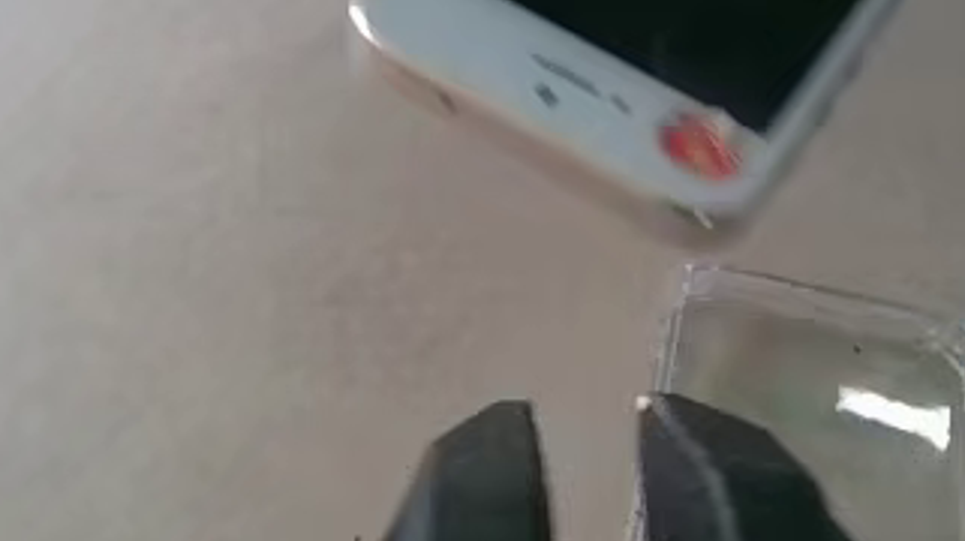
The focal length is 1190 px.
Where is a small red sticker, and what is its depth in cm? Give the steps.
Pixel: (695, 142)
Edge pixels: (671, 118), (729, 176)
Size in the image = √((729 − 671)² + (176 − 118)²) = 82 px
True size ≈ 1.0 cm
Distance = focal length × true size / size in the image = 1190 × 1.0 / 82 = 14.5 cm
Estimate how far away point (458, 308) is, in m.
0.222
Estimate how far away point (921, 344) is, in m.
0.223
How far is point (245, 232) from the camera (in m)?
0.230
